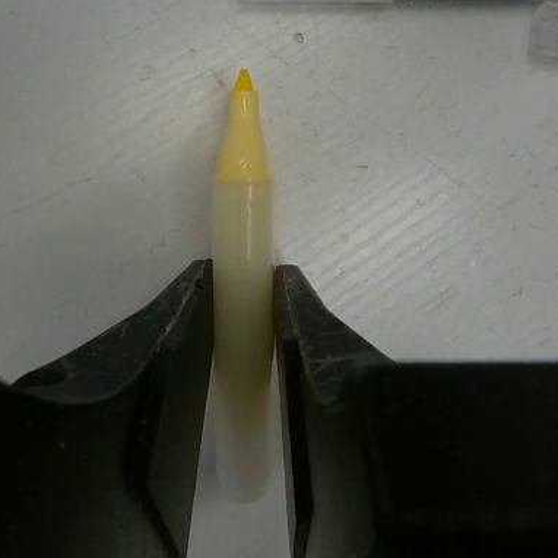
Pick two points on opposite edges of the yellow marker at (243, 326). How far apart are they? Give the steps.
Real size: about 10.9 cm
Edge pixels: (239, 72), (246, 500)
Size in the image = sqrt((246 - 239)^2 + (500 - 72)^2) = 428 px
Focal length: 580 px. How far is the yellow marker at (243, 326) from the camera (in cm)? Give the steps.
Distance = focal length * real size / size in the image = 580 * 10.9 / 428 = 14.8 cm
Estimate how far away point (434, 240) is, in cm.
16.1
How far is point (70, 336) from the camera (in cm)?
14.8
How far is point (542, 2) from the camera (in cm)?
16.1
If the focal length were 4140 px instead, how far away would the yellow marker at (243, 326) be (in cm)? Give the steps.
Distance = focal length * real size / size in the image = 4140 * 10.9 / 428 = 105.4 cm
